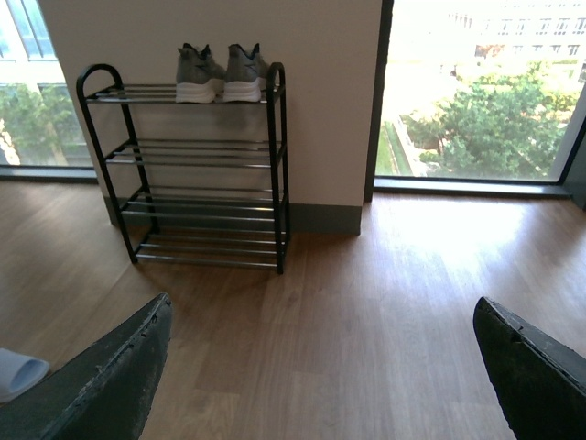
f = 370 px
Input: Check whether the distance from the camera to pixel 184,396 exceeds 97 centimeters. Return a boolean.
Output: false
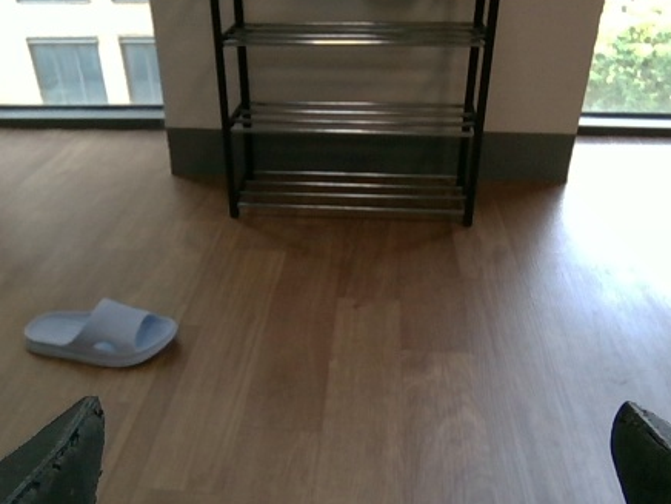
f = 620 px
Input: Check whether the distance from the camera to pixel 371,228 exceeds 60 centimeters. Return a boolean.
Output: true
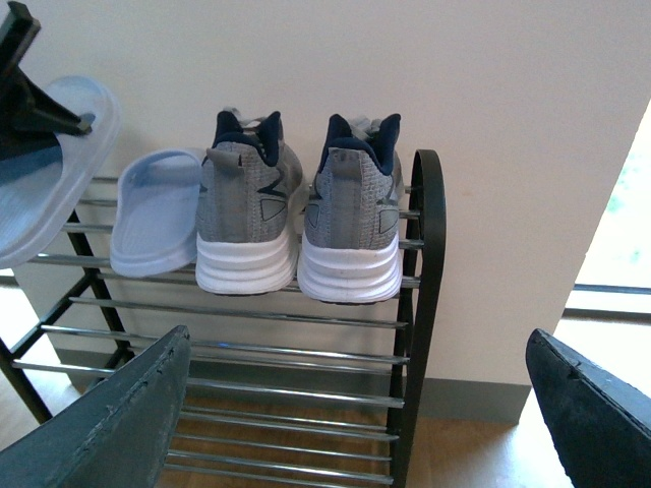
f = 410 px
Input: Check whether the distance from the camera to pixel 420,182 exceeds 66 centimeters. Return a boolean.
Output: false
